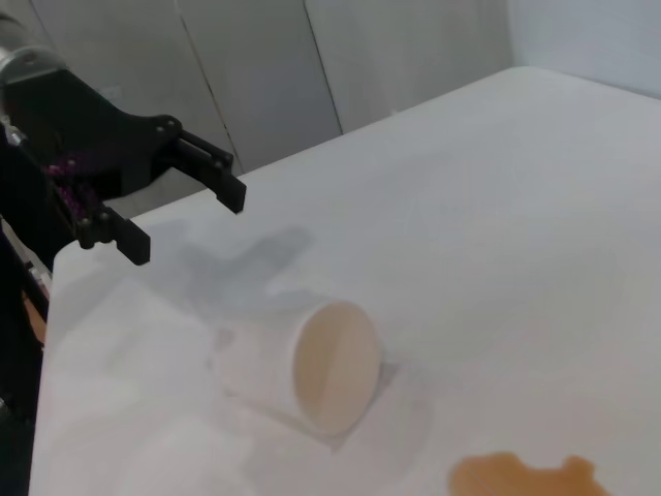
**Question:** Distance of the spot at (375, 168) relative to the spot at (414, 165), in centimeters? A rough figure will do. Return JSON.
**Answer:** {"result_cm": 4}

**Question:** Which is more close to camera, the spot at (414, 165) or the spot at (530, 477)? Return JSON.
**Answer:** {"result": "spot at (530, 477)"}

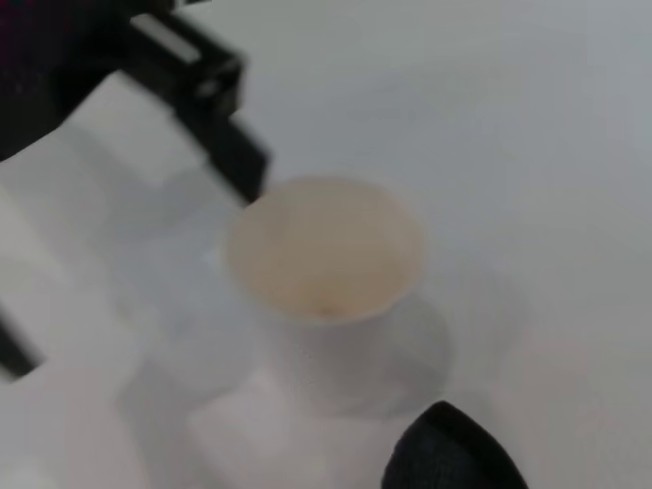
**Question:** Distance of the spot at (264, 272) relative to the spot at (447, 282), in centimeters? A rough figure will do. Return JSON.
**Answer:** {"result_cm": 12}

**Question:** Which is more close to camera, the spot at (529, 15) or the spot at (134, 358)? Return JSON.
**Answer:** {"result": "spot at (134, 358)"}

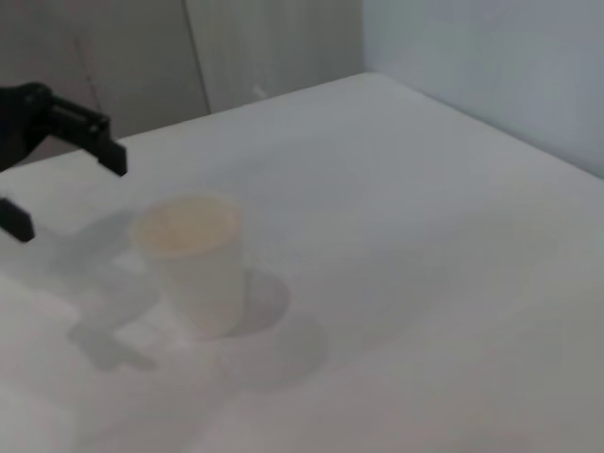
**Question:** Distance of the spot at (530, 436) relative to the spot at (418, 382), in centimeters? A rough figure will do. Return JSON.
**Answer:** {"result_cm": 7}

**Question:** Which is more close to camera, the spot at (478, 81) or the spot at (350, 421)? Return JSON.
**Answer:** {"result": "spot at (350, 421)"}

